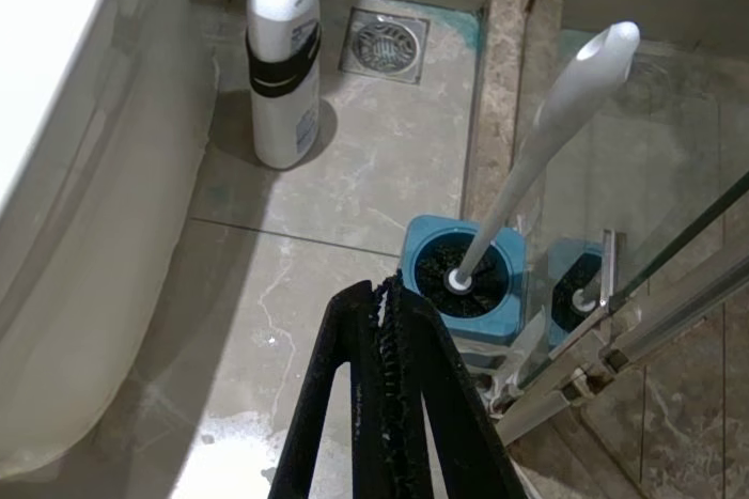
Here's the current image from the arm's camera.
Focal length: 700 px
Find the true width of the floor drain at 387,37. Roughly is fine. Tell me briefly.

9 cm, roughly.

From the camera, how far is the floor drain at 387,37? Roughly is fine. Tell me briefly.

I'd say 82 cm.

The floor drain at 387,37 from the brush handle at 591,78, distance? Roughly is fine. Tell me briefly.

I'd say 55 cm.

